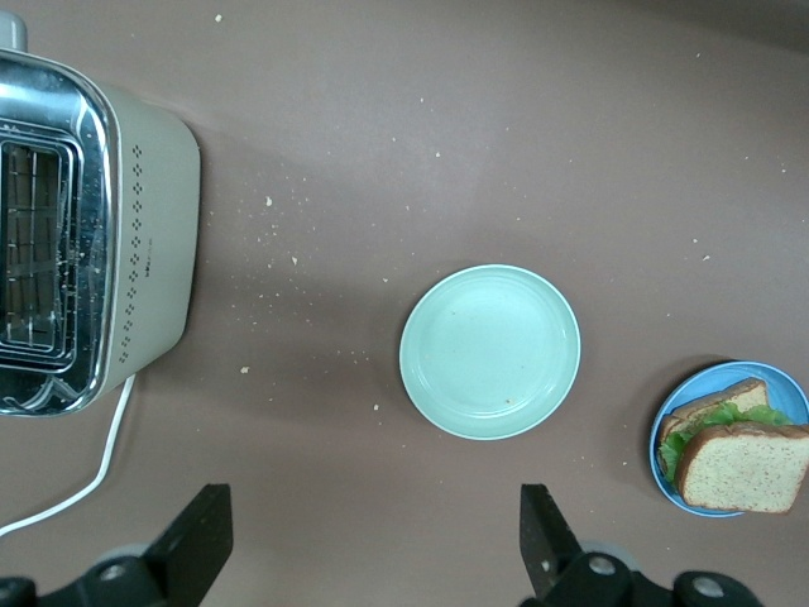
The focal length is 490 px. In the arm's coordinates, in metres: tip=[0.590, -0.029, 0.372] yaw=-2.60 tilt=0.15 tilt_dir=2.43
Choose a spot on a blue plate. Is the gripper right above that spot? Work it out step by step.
Blue plate: pixel (489, 350)
Spot straight below the gripper: (382, 287)
Gap right in the image ~ 0.118 m
Gap up in the image ~ -0.076 m
Image right, in the arm's axes = (cos(yaw), sin(yaw)) = (cos(-2.60), sin(-2.60)) = (-0.857, -0.516)
Image up, in the arm's axes = (-sin(yaw), cos(yaw)) = (0.516, -0.857)
Move = gap right * image right + gap up * image up = 0.118 * (-0.857, -0.516) + (-0.076) * (0.516, -0.857) = (-0.140, 0.004) m
Goal = tip + move = (0.590, -0.029) + (-0.140, 0.004) = (0.450, -0.025) m
Length of the move = sqrt((-0.140)**2 + 0.004**2) = 0.140 m
Lined up (within 0.02 m)? 0.140 >= 0.02, so no
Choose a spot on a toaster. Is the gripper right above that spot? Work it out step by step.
Toaster: pixel (99, 167)
Spot straight below the gripper: (382, 287)
Gap right in the image ~ -0.182 m
Gap up in the image ~ 0.121 m
Image right, in the arm's axes = (cos(yaw), sin(yaw)) = (cos(-2.60), sin(-2.60)) = (-0.857, -0.516)
Image up, in the arm's axes = (-sin(yaw), cos(yaw)) = (0.516, -0.857)
Move = gap right * image right + gap up * image up = -0.182 * (-0.857, -0.516) + 0.121 * (0.516, -0.857) = (0.218, -0.010) m
Goal = tip + move = (0.590, -0.029) + (0.218, -0.010) = (0.808, -0.039) m
Length of the move = sqrt(0.218**2 + (-0.010)**2) = 0.218 m
Lined up (within 0.02 m)? 0.218 >= 0.02, so no
